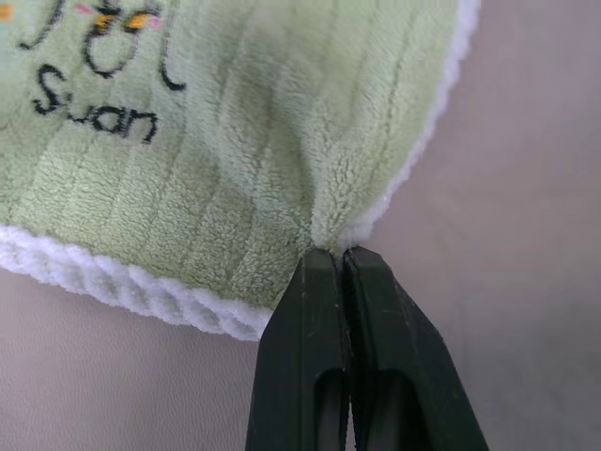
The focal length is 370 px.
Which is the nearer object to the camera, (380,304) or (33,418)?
(380,304)

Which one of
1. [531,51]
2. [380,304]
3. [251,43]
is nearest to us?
[380,304]

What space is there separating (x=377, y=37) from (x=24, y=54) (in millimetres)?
100

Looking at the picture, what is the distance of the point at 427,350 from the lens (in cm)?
6.2

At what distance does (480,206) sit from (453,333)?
3.8 cm

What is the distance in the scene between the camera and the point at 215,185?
0.321 feet

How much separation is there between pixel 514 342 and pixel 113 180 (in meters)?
0.120

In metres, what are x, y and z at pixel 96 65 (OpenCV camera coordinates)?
(-0.059, -0.046, 0.105)

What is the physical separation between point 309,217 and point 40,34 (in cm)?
9.5

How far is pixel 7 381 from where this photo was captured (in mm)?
101

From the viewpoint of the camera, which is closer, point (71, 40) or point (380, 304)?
point (380, 304)

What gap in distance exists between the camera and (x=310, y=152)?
9.2 cm

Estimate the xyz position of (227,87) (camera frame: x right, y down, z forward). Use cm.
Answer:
(-1.9, -3.6, 9.5)

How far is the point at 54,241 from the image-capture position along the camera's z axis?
0.100 meters

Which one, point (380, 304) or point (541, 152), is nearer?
point (380, 304)

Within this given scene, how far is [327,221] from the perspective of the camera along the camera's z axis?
91 mm

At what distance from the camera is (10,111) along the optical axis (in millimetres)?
106

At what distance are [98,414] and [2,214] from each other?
0.061m

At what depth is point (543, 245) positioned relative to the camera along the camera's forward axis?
10.8cm

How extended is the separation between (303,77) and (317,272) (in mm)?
49

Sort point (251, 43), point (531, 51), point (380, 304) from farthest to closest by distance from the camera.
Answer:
point (531, 51), point (251, 43), point (380, 304)

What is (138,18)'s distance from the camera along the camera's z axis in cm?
10.3

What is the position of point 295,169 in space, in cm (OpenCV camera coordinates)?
(-0.1, -1.4, 9.3)
